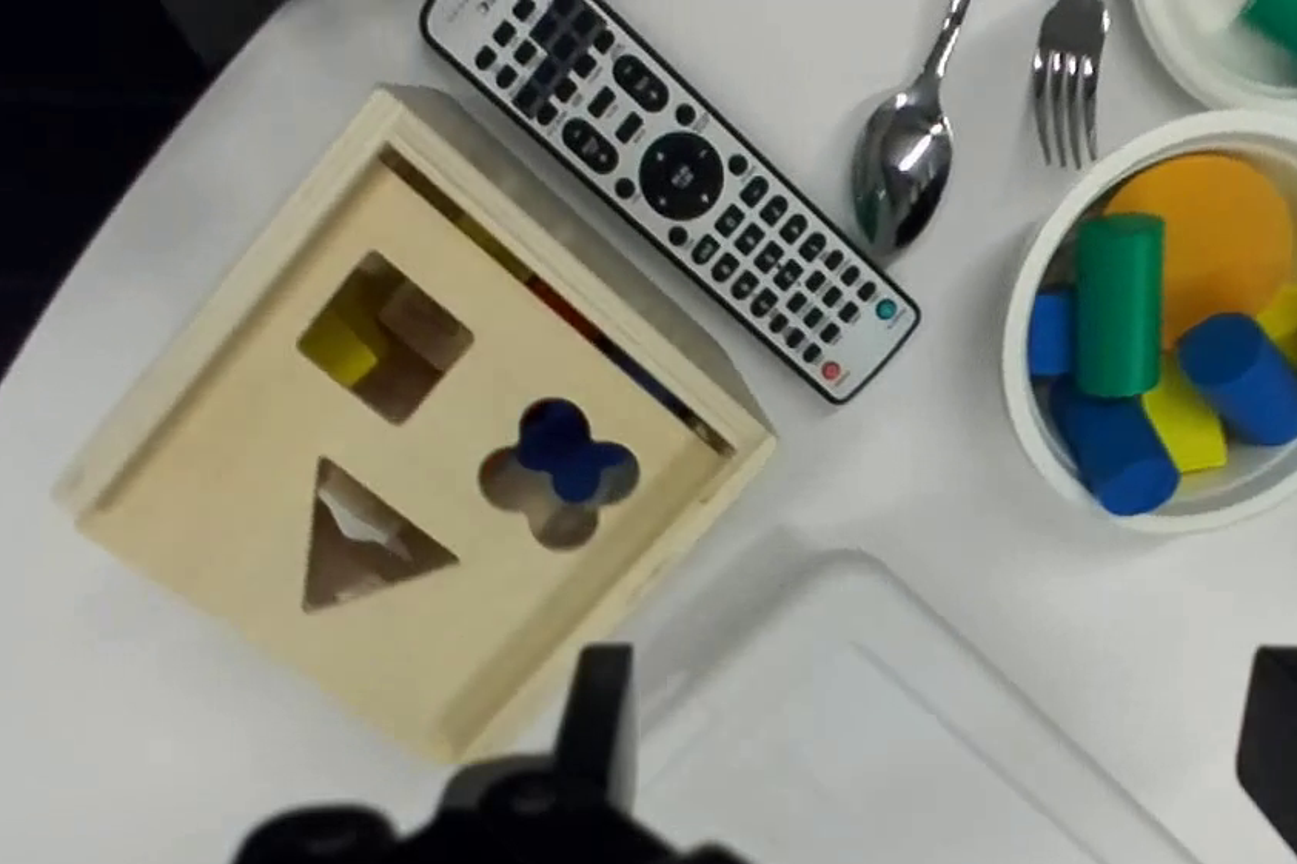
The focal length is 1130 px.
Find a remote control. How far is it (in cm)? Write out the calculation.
Position in the image: (672, 199)
Opposite edges: (626, 216), (718, 113)
Size in pixels = sqrt((718 - 626)^2 + (216 - 113)^2) = 138 px
Physical size ≈ 4.8 cm
Distance from the camera = focal length * physical size / size in pixels = 1130 * 4.8 / 138 = 39.3 cm
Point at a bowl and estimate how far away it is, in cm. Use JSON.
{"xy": [1018, 331], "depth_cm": 43.5}
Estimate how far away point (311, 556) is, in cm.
35.2
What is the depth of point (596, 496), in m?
0.350
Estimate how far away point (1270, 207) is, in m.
0.434
